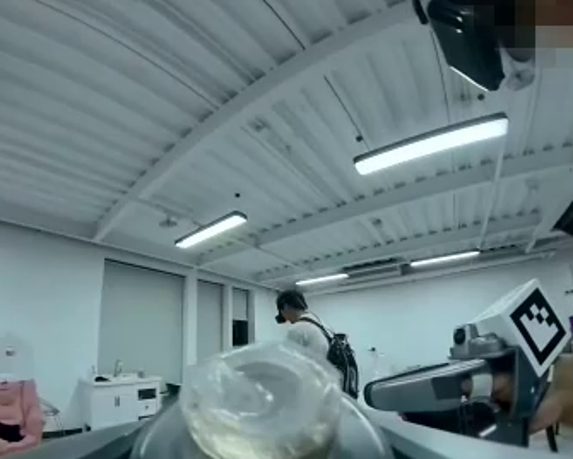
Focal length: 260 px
the spot at pixel (86, 365) vs the spot at pixel (377, 345) nearer camera = The spot at pixel (86, 365).
camera depth of the spot at pixel (313, 218) = 11.6 ft.
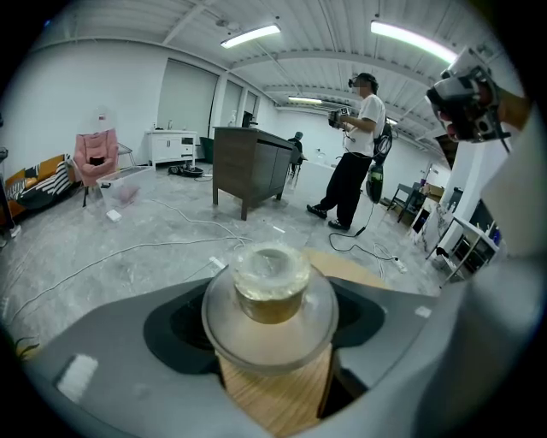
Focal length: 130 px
the spot at pixel (335, 240) vs the spot at pixel (325, 145) nearer camera = The spot at pixel (335, 240).
camera depth of the spot at pixel (287, 153) = 4.5 ft.
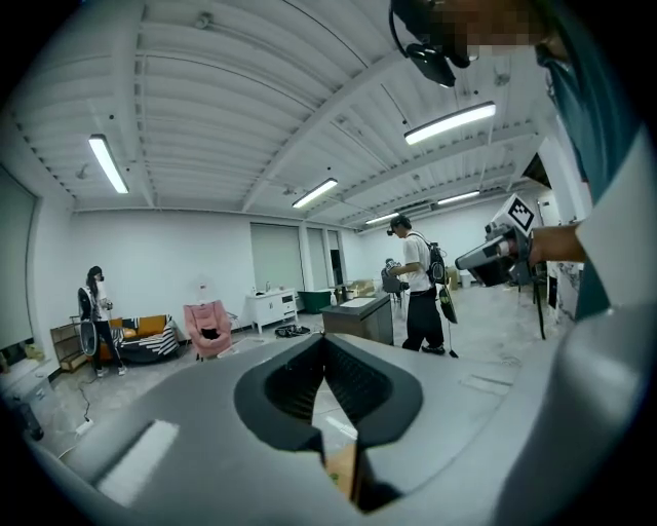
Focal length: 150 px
the spot at pixel (324, 173) vs the pink chair at (207, 328) nearer camera = The pink chair at (207, 328).
camera depth of the spot at pixel (317, 285) = 16.4 ft.
